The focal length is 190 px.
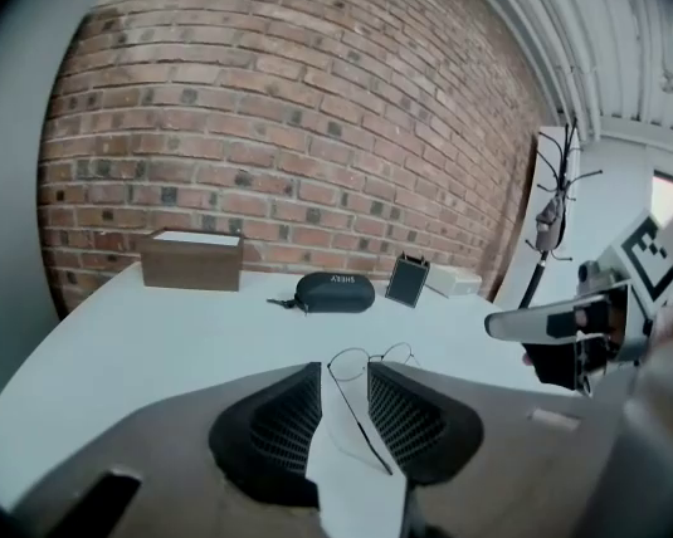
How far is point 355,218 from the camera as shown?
0.549 meters

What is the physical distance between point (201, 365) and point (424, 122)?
823mm

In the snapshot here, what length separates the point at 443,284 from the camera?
0.633 metres

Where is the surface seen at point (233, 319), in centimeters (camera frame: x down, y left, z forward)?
(8.4, 17.1, 28.9)

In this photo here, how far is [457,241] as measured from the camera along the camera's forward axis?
779 mm

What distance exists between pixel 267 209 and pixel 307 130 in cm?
22.3

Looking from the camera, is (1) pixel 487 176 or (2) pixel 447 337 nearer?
(2) pixel 447 337

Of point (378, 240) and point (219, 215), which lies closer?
point (219, 215)

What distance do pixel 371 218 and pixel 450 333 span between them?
39.2 centimetres

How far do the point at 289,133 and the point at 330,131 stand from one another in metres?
0.104

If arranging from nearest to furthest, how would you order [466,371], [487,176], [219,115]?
[466,371] → [219,115] → [487,176]

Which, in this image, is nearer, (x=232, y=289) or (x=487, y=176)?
(x=232, y=289)

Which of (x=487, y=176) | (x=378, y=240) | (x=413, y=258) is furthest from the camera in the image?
(x=487, y=176)

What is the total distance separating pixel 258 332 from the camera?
278 millimetres

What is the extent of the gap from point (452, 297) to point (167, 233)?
860 mm

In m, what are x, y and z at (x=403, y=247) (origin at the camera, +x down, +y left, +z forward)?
(-0.080, -0.240, 0.660)

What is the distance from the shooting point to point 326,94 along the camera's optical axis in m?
0.385

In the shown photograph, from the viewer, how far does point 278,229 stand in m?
0.479

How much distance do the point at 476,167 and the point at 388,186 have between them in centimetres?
51.1

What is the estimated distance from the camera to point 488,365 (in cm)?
29.1

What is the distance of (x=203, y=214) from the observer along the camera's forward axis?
1.292 ft

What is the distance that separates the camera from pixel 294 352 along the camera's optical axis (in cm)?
25.8

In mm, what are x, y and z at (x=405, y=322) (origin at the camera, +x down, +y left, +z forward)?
(121, -156, 405)
